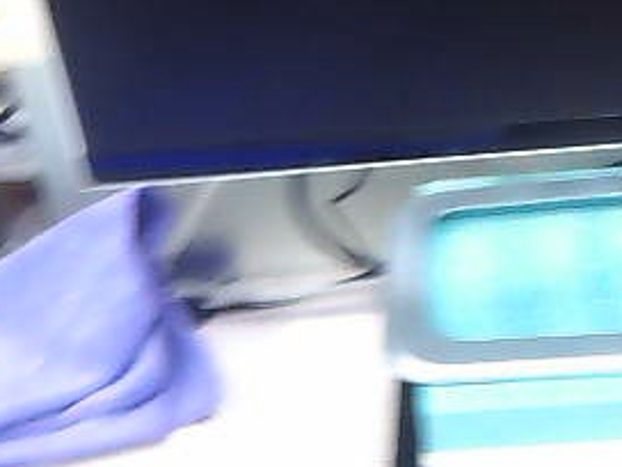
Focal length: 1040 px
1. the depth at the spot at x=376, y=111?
43.2 cm
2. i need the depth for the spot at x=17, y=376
62.6 cm
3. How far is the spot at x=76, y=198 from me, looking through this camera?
69.3 cm
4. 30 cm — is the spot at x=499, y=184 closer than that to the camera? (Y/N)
N
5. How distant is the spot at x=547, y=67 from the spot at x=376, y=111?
7.4 cm
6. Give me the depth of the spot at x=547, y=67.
41.2 cm
